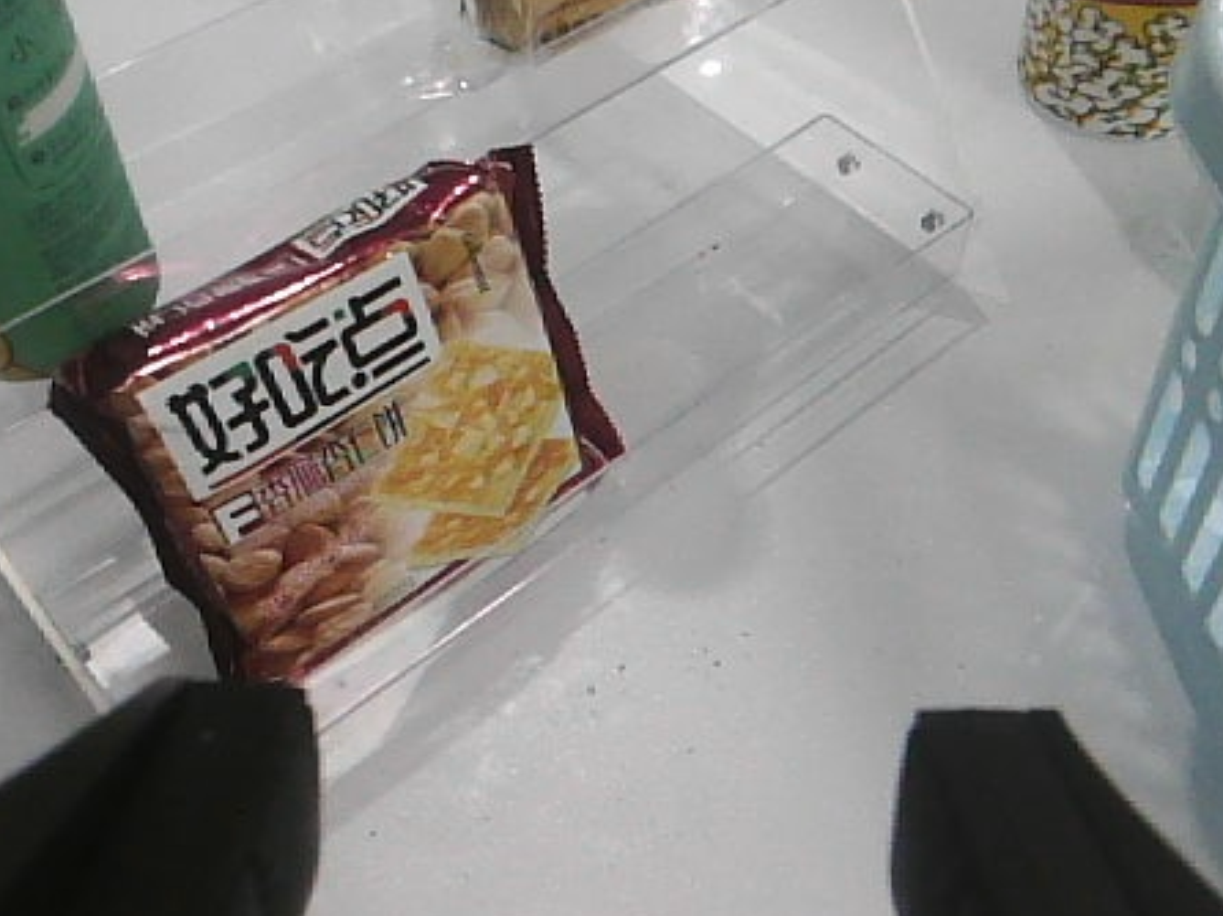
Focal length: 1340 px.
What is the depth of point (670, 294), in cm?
52.2
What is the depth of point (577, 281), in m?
0.526
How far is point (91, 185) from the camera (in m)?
0.333
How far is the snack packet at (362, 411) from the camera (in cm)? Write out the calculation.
True span ≈ 13.4 cm
Opposite edges: (153, 541), (552, 294)
Span in pixels = √((552 − 153)² + (541 − 294)²) = 469 px
Distance = focal length × true span ÷ span in pixels = 1340 × 13.4 ÷ 469 = 38.3 cm
